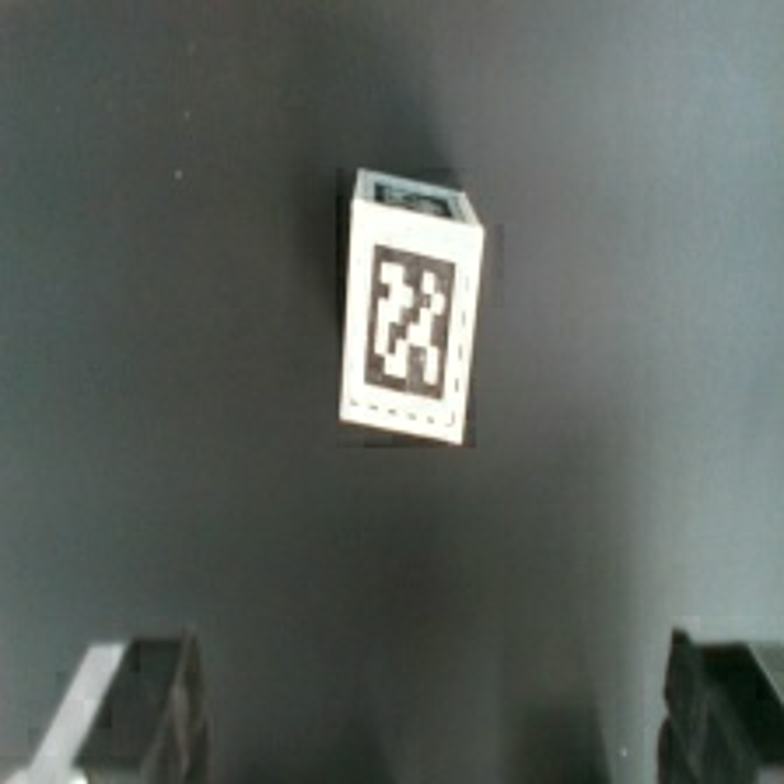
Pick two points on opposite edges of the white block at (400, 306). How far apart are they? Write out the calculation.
True size ≈ 3.0 cm
Opposite edges: (347, 301), (472, 313)
Size in the image = √((472 − 347)² + (313 − 301)²) = 126 px
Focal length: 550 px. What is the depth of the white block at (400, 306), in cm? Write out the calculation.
Distance = focal length × true size / size in the image = 550 × 3.0 / 126 = 13.1 cm
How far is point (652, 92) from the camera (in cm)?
15.2
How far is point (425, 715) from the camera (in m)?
0.189
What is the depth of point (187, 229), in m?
0.155
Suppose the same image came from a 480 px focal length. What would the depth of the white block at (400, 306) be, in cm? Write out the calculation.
Distance = focal length × true size / size in the image = 480 × 3.0 / 126 = 11.4 cm
